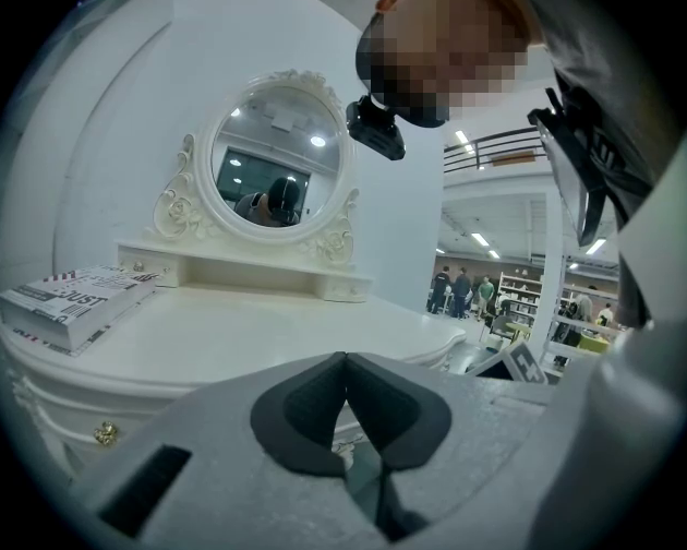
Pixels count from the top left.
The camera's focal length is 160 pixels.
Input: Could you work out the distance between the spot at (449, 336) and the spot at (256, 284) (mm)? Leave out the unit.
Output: 515
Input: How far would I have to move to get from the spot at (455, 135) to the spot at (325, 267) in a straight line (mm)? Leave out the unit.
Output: 5427
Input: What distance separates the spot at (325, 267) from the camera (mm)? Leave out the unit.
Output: 583
